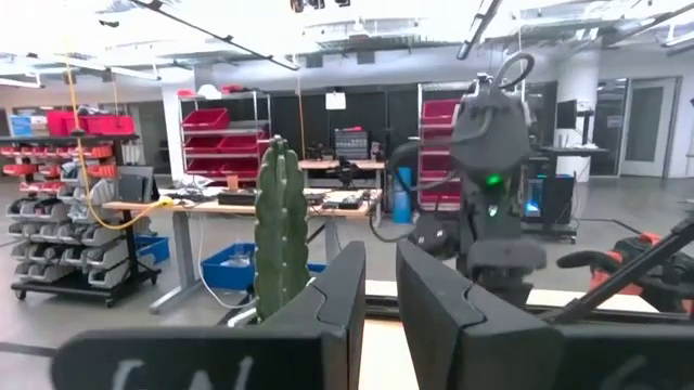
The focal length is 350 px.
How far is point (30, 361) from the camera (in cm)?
196.7
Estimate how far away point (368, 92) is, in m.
4.766
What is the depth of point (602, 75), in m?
4.691
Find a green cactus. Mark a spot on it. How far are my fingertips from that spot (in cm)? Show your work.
Where the fingertips would meet: at (382, 259), depth ≈ 11.0 cm
Green cactus: at (283, 275), depth ≈ 40.0 cm
Ahead = object depth − fingertip depth = 40.0 − 11.0 = 29.0 cm
Right of the fingertips ≈ -8.6 cm
Down from the fingertips ≈ 6.9 cm
Total distance = √(ahead² + right² + down²) = √(29.0² + (-8.6)² + 6.9²) = 31.0 cm
